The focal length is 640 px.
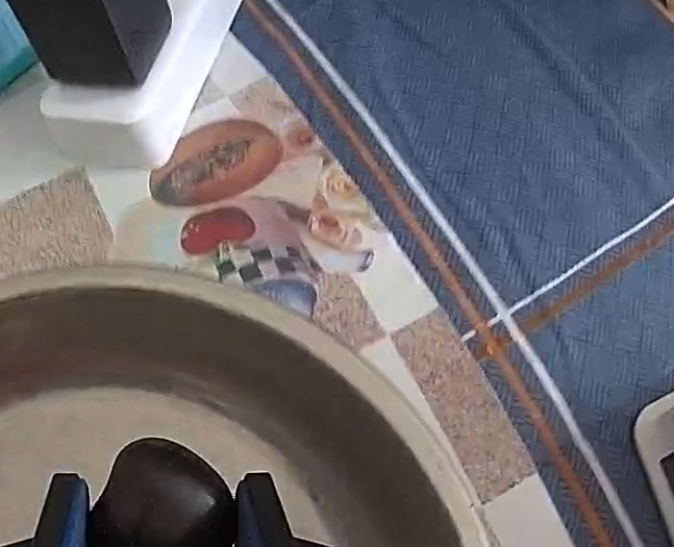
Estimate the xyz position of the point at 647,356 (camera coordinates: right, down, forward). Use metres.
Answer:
(0.108, 0.025, 0.198)

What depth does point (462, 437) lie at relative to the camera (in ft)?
0.610

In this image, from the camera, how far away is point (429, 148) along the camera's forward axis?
0.237 meters

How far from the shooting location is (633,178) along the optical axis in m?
0.232

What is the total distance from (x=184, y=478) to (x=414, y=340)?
0.345 feet

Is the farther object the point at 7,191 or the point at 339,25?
the point at 339,25

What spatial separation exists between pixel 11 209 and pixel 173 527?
0.171m

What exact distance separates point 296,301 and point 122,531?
0.111m

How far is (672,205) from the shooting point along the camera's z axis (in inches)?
8.93

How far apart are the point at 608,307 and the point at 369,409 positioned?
10.1 centimetres

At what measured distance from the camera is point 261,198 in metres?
0.227

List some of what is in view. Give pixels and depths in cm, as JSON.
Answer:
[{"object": "dark plum", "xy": [164, 522], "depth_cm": 10.6}, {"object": "black adapter", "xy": [127, 30], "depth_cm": 19.6}]

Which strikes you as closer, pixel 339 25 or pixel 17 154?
pixel 17 154

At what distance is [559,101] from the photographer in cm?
24.9

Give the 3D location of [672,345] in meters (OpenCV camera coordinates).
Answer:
(0.119, 0.021, 0.201)

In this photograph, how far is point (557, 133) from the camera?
241mm

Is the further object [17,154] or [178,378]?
[17,154]

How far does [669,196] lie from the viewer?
0.751 ft
